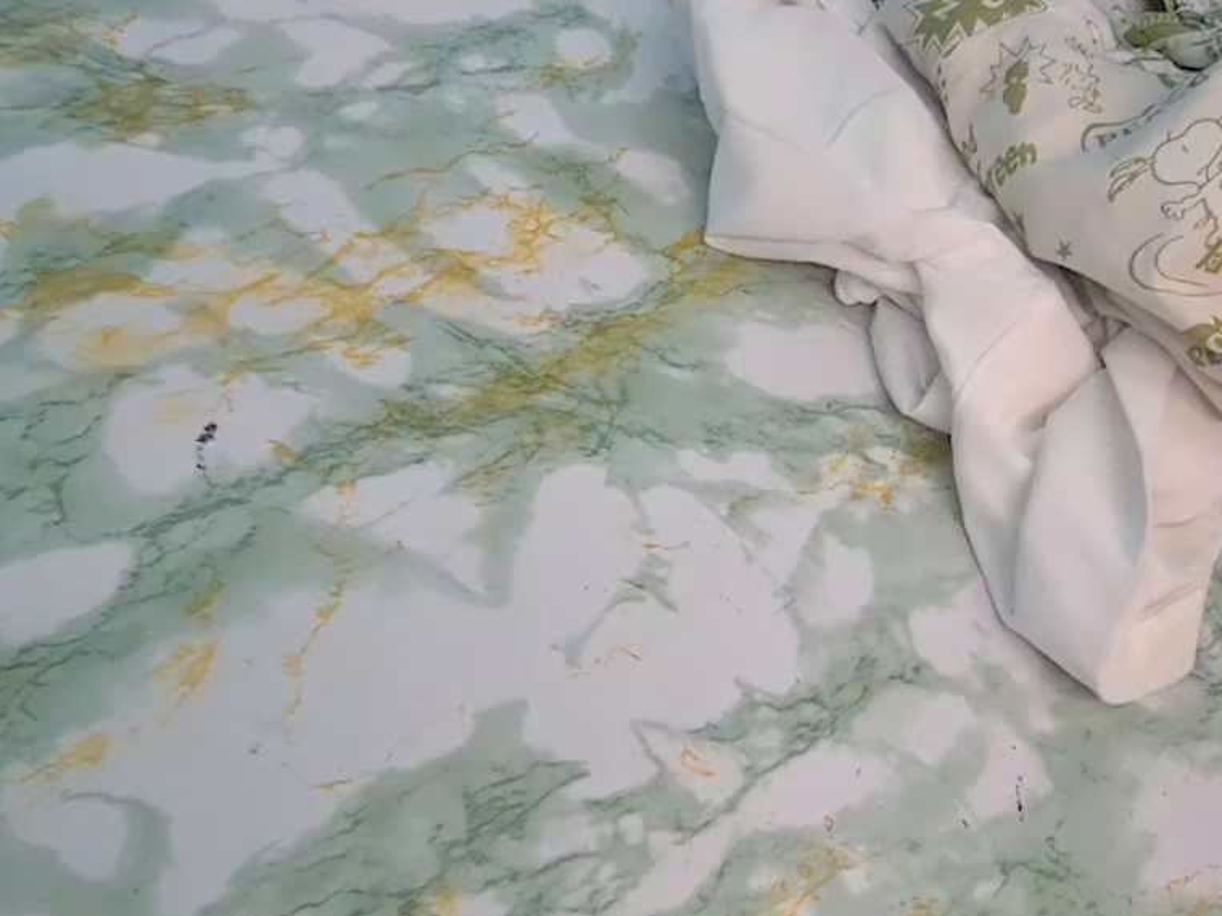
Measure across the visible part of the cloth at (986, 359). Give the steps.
True size ≈ 28.7 cm
Edge pixels: (694, 57), (1206, 587)
Size in pixels = sqrt((1206 - 694)^2 + (587 - 57)^2) = 737 px
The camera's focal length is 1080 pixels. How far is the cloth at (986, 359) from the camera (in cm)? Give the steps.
Depth = focal length * true size / size in pixels = 1080 * 28.7 / 737 = 42.1 cm
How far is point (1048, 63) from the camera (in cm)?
44.6
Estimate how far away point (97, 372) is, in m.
0.33
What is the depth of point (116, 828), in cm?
27.2
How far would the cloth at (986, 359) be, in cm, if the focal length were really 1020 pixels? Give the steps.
Depth = focal length * true size / size in pixels = 1020 * 28.7 / 737 = 39.7 cm
